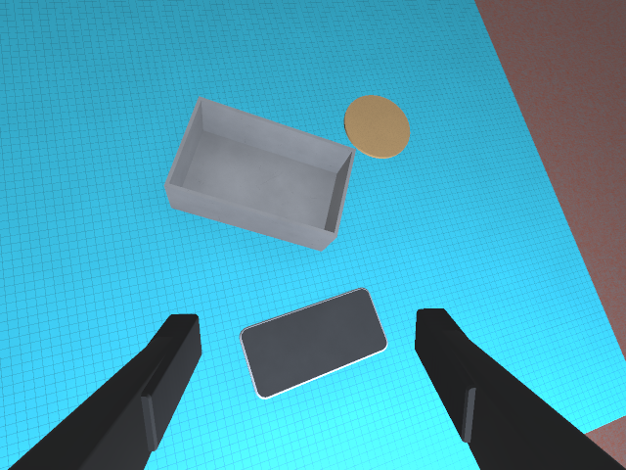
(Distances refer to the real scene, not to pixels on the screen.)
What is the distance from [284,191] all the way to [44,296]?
0.272m

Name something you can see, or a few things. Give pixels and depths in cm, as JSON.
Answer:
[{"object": "coaster", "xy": [377, 126], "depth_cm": 53.0}, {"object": "phone", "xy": [311, 342], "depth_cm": 42.7}, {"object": "bin", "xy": [260, 175], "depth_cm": 47.2}]

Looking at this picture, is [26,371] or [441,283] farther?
[441,283]

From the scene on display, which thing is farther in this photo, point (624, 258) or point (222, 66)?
point (624, 258)

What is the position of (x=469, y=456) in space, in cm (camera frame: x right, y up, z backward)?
(17.6, -25.0, -44.0)

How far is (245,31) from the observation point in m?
0.528

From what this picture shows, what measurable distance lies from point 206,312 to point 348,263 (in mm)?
172

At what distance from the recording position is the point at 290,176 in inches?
18.93

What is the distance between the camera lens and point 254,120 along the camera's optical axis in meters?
0.428

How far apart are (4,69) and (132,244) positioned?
0.250 metres

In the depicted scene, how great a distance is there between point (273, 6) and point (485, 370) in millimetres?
591

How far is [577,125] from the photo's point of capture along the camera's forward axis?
5.237 feet

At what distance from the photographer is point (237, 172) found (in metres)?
0.466

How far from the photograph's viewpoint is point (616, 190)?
5.076 feet

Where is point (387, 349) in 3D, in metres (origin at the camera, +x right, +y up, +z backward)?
(0.087, -0.132, -0.452)

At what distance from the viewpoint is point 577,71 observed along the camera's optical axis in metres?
1.687

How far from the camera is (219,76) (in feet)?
1.640

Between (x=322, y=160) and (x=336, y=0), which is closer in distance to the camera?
(x=322, y=160)
